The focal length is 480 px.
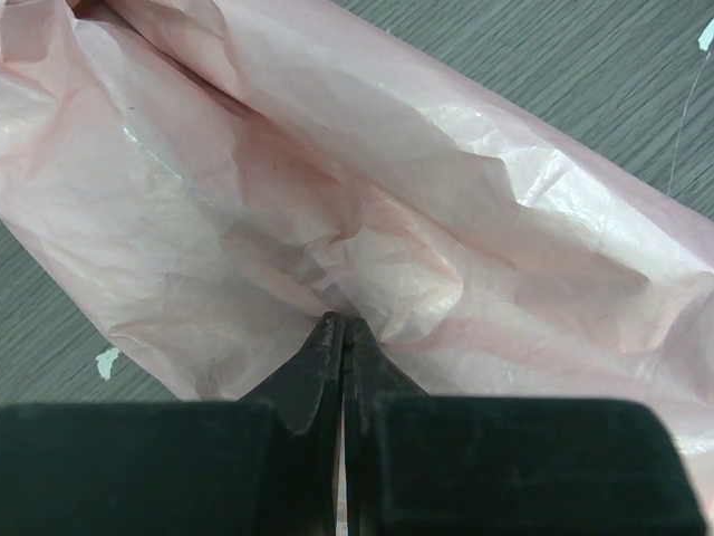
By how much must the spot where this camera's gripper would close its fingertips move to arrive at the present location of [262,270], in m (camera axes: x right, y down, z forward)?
(-0.023, -0.018, -0.007)

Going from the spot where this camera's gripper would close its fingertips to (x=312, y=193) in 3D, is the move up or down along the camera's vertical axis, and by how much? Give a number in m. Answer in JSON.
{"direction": "up", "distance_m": 0.041}

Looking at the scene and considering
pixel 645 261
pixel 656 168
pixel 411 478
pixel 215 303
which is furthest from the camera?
pixel 656 168

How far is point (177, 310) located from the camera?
140mm

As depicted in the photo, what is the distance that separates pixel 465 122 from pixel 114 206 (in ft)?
0.316

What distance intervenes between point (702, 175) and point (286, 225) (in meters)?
0.141

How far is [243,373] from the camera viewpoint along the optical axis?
0.482 ft

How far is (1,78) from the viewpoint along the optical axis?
0.408ft

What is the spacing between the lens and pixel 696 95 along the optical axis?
0.164m

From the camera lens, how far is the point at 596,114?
0.161 metres

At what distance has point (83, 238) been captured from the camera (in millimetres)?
132

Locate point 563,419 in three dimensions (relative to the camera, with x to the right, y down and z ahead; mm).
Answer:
(15, 11, 34)

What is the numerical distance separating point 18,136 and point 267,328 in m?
0.087

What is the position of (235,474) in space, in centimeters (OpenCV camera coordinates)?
(-0.8, 1.4, 3.2)

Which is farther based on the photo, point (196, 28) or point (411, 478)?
point (196, 28)

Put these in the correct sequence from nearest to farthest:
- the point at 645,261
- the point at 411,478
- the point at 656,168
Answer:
the point at 411,478
the point at 645,261
the point at 656,168

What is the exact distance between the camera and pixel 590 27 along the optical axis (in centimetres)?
16.1

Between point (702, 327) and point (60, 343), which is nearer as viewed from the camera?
point (702, 327)

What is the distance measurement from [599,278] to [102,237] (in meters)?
0.135

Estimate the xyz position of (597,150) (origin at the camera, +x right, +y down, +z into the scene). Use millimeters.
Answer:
(80, -39, 161)

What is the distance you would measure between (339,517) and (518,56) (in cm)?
14.8

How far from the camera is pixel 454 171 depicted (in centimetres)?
12.3

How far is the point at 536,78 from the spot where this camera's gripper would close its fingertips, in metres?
0.104

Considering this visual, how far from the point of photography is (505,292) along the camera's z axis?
142 mm

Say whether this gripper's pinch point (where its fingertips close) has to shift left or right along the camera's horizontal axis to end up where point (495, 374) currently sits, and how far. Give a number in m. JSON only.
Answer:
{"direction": "right", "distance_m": 0.046}
